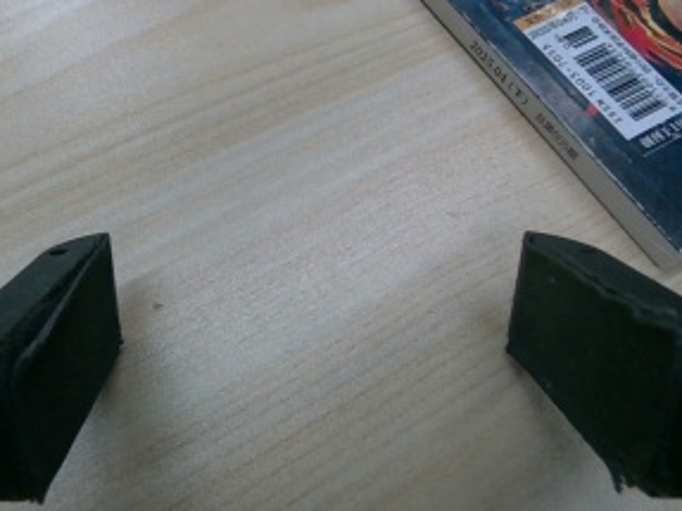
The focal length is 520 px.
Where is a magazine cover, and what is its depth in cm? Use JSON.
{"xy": [621, 29], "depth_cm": 12.8}
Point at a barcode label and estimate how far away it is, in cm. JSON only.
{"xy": [585, 48], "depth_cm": 12.5}
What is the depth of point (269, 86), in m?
0.128
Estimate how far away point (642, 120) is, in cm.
11.7
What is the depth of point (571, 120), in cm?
11.7
